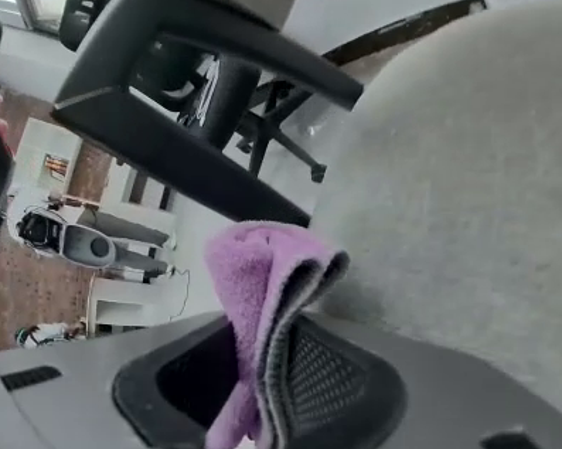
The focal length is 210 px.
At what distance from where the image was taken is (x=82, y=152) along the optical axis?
1731 mm

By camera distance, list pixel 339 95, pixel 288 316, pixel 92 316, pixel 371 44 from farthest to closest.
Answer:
pixel 92 316 > pixel 371 44 > pixel 339 95 > pixel 288 316

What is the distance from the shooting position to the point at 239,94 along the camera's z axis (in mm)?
446

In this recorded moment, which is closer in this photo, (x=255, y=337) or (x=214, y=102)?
(x=255, y=337)

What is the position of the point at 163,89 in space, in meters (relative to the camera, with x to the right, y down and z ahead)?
(-0.514, -0.594, 0.756)

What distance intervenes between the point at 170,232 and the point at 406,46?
2273 mm

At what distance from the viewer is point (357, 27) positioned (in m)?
0.57

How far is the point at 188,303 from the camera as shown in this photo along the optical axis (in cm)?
143.1

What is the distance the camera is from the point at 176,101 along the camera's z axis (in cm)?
82.0

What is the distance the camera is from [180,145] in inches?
4.83

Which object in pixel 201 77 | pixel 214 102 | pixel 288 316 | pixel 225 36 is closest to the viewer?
pixel 288 316

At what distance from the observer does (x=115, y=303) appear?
1.88 metres

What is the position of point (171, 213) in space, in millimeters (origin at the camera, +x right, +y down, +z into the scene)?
(-1194, -114, 2160)

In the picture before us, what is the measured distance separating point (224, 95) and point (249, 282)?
498 mm

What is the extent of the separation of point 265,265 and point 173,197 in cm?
256.2

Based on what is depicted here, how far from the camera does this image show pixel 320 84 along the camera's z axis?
0.573 feet

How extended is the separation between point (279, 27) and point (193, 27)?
7.1cm

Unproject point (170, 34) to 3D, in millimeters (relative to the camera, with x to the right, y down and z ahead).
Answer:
(-74, -130, 103)

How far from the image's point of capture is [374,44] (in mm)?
612

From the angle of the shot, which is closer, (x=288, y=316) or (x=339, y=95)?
(x=288, y=316)

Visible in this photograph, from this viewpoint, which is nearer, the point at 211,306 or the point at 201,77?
the point at 201,77

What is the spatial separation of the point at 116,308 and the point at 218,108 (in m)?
2.46

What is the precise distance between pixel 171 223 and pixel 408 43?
2.31 meters
